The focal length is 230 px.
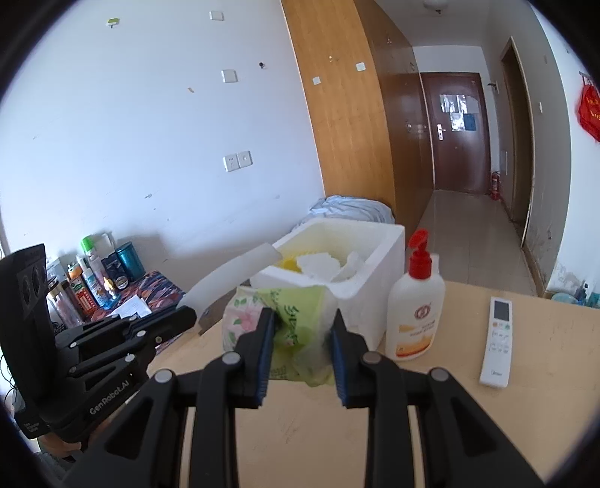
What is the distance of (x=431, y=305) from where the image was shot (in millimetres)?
240

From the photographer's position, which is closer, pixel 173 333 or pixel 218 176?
pixel 173 333

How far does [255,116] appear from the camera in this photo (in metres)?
1.17

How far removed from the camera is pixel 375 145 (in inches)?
54.35

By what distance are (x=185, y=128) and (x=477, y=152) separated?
3858 mm

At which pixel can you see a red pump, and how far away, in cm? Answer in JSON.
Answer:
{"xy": [420, 266], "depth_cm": 22.8}

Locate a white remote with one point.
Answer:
(497,342)

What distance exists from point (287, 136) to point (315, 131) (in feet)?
1.01

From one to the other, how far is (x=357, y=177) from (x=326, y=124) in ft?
1.54

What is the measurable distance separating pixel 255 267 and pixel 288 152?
144.3 cm

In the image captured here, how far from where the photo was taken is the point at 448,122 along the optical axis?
259.5cm

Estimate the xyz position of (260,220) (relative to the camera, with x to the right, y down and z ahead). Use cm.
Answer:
(-24.2, -20.8, 134.7)

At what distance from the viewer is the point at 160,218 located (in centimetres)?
88.2

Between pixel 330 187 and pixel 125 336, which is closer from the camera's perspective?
pixel 125 336

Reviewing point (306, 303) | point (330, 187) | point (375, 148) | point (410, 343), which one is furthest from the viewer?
point (330, 187)

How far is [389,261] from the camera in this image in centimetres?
27.6

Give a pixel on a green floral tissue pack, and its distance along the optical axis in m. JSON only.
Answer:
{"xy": [284, 319], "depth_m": 0.110}

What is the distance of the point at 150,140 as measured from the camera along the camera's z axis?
0.76 metres

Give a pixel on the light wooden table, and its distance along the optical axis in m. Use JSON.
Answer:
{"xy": [300, 420], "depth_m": 0.250}

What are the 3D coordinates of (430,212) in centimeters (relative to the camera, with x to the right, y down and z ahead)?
(163.0, -54.3, 253.1)

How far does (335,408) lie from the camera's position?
10.10 inches
